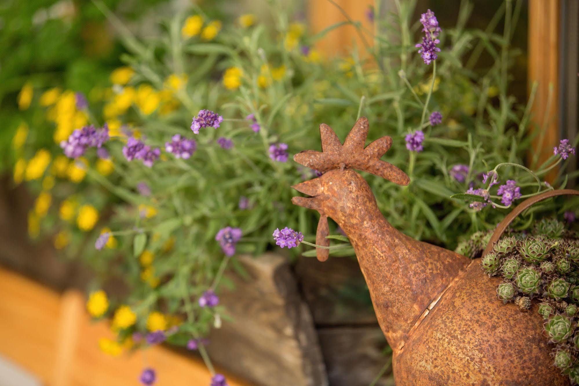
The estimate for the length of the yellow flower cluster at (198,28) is 5.8 cm.
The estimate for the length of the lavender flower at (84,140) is 5.1 cm.
